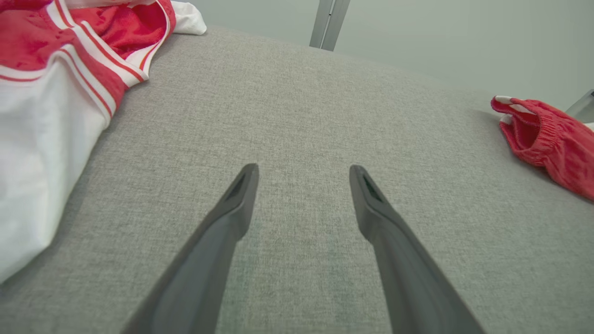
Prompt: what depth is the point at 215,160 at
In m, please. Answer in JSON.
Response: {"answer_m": 0.156}

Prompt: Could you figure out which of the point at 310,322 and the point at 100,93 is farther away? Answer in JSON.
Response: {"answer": "point at 100,93"}

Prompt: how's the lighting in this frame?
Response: It's fairly even and soft, with no harsh shadows.

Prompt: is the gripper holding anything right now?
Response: No, there's nothing between the fingers.

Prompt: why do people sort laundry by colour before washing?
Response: So dye from dark or bright items doesn't bleed onto lighter ones.

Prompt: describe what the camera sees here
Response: Two dark gripper fingers reach over a grey fabric-like surface, with red and white clothing at the left and a red piece of fabric at the right.

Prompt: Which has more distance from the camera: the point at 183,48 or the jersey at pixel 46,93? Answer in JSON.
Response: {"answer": "point at 183,48"}

